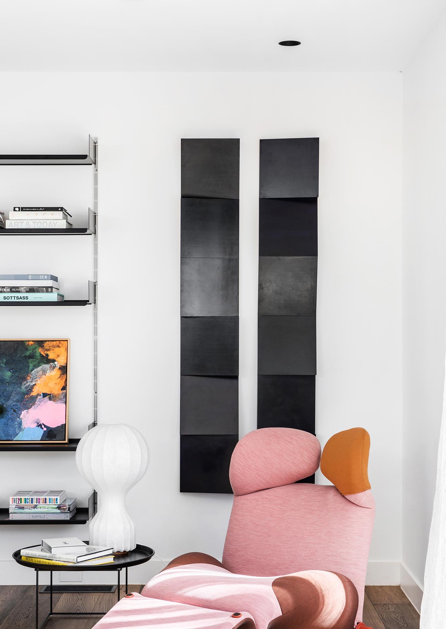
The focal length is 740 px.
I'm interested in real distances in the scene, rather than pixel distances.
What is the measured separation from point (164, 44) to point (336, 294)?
1.54 meters

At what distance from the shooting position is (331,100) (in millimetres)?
4110

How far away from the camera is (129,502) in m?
3.97

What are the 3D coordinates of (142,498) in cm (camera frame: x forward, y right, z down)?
(397, -44, 100)

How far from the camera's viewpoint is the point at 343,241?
406 cm

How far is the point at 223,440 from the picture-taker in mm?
3918

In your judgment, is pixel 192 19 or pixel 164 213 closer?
pixel 192 19

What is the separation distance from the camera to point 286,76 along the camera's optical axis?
161 inches

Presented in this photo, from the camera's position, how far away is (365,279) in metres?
4.06

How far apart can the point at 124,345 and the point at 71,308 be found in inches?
13.8

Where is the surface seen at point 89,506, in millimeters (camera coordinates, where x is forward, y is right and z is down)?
(3805, -695, 1004)

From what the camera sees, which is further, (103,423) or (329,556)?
(103,423)

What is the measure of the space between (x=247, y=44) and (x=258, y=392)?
1728 millimetres

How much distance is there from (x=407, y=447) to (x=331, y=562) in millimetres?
947

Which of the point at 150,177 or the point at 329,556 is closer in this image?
the point at 329,556

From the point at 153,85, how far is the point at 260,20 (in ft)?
2.78

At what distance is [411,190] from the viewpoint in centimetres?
391

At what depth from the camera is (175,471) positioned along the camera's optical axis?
13.1 feet

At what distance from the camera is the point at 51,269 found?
401 centimetres

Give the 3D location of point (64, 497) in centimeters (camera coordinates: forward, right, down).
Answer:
(377, -82, 95)

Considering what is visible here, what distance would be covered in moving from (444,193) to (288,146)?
985 millimetres
